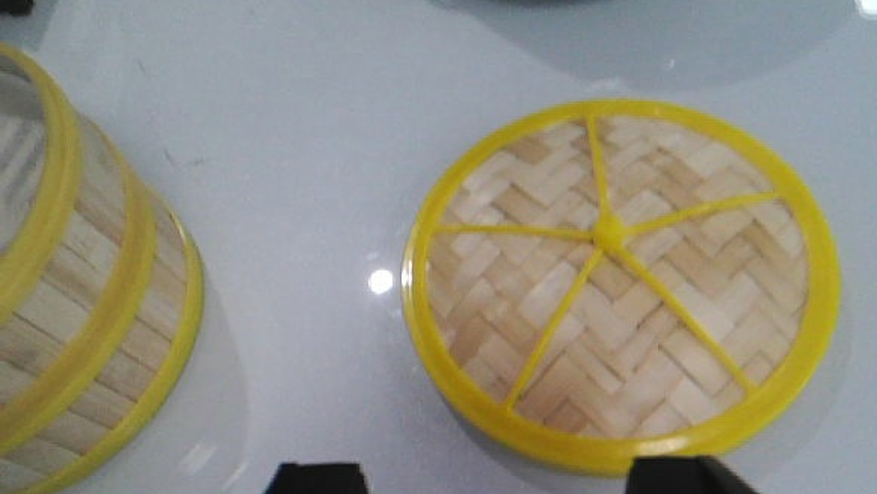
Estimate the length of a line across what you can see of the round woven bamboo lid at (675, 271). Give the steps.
Actual span ≈ 21.6 cm
Edge pixels: (410, 328), (831, 238)
Span in the image = √((831 − 410)² + (328 − 238)²) = 431 px
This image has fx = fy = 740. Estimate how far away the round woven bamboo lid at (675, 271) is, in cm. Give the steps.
Distance from the camera = focal length × actual span ÷ span in the image = 740 × 21.6 ÷ 431 = 37.1 cm
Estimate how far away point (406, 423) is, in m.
0.382
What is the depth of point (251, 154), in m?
0.475
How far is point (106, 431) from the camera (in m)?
0.381
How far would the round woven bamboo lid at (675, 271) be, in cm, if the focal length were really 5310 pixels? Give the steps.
Distance from the camera = focal length × actual span ÷ span in the image = 5310 × 21.6 ÷ 431 = 266.1 cm
